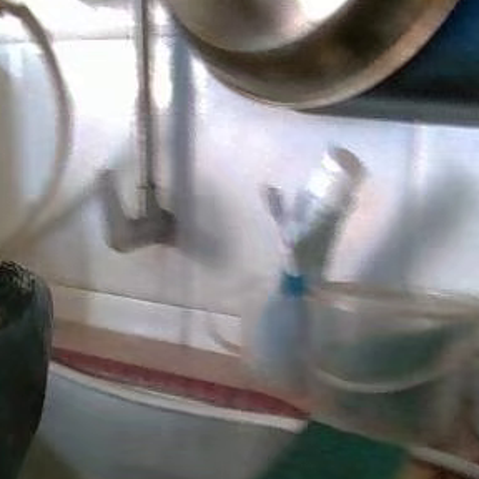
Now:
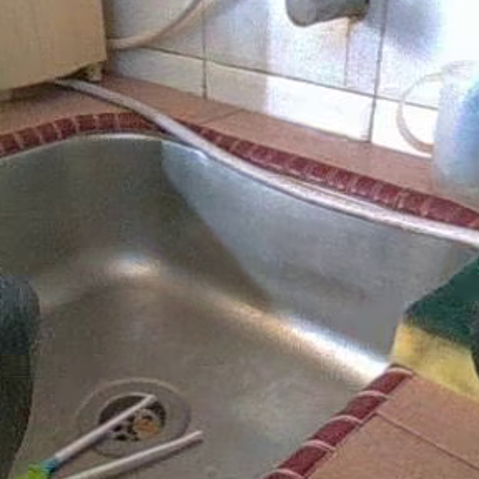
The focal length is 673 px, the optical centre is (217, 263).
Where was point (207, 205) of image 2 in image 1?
hidden
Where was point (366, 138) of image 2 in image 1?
[183, 342]
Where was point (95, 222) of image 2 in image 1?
out of view
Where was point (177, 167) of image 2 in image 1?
hidden
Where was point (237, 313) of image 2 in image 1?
out of view
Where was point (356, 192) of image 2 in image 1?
[182, 392]
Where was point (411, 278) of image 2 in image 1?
[237, 465]
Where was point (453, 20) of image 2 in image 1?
[244, 245]
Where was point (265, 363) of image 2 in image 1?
out of view
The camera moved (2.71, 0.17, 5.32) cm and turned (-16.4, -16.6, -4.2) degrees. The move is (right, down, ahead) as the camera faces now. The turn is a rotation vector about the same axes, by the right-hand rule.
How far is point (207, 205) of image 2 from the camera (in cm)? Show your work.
Match in image 1: hidden, so can't triangulate
Depth ≈ 57.6 cm
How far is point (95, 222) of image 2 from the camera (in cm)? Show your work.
Match in image 1: out of view, so can't triangulate
Depth ≈ 62.8 cm
